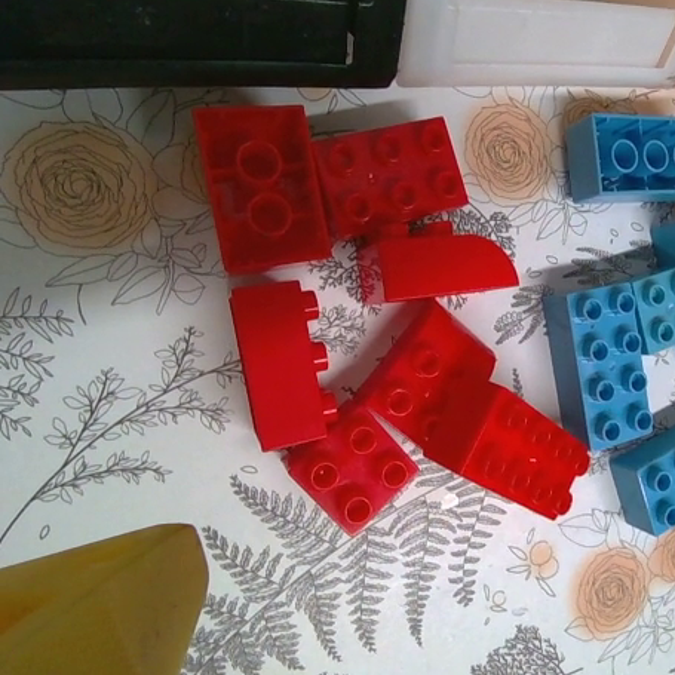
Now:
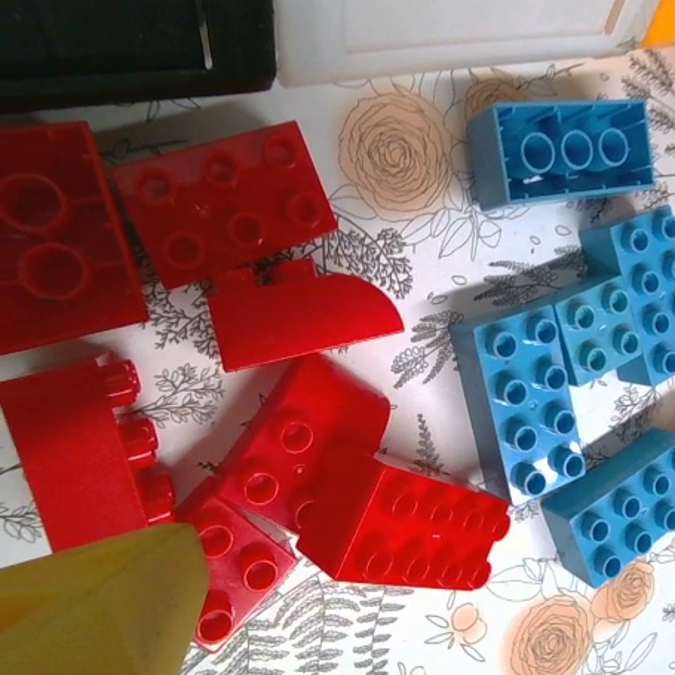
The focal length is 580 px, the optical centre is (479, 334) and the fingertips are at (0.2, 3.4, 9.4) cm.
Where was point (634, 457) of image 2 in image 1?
out of view
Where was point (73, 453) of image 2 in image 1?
[277, 352]
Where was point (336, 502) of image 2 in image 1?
[458, 417]
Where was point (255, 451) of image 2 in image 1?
[395, 374]
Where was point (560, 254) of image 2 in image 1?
[634, 246]
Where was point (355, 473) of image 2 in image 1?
[477, 393]
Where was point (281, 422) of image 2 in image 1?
[418, 351]
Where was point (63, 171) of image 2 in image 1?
[282, 142]
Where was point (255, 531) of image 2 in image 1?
[391, 440]
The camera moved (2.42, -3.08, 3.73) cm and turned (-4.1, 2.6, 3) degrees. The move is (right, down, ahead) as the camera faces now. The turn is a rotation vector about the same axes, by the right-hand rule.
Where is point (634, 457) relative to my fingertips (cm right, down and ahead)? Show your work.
In image 1: out of view, so can't triangulate
Estimated depth: about 22.9 cm
Right of the camera = (x - centre x) * depth / focal length = (634 - 479) * 22.9 / 580 = 6.1 cm
Down from the camera = (y - centre y) * depth / focal length = (457 - 334) * 22.9 / 580 = 4.9 cm
From the fingertips = (right, down, depth) - fingertips = (6.1, 4.9, 22.9) - (0.2, 3.4, 9.4) = (5.9, 1.5, 13.5) cm
Would closing now pinch that exact spot? no
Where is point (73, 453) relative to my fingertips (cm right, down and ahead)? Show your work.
In image 1: (277, 352)
Lens distortion: small
With the camera's turn undone = (277, 352) rotated by (4.1, -2.6, -3) degrees = (247, 322)
Disparity in x = 247 - 73 = 174 px
Pixels from centre = 247 - 479 = -232 px
Depth = (focal length * move right - pixels from centre * move ahead) / disparity = (580 * 2.42 - (-232) * 3.73) / 174 = (1403.6 - (-865.36)) / 174 = 2268.96 / 174 = 13.0 cm
Right of the camera = (x - centre x) * depth / focal length = (73 - 479) * 13.0 / 580 = -9.1 cm
Down from the camera = (y - centre y) * depth / focal length = (453 - 334) * 13.0 / 580 = 2.7 cm
From the fingertips = (right, down, depth) - fingertips = (-9.1, 2.7, 13.0) - (0.2, 3.4, 9.4) = (-9.3, -0.7, 3.6) cm
Would closing now pinch that exact spot? no
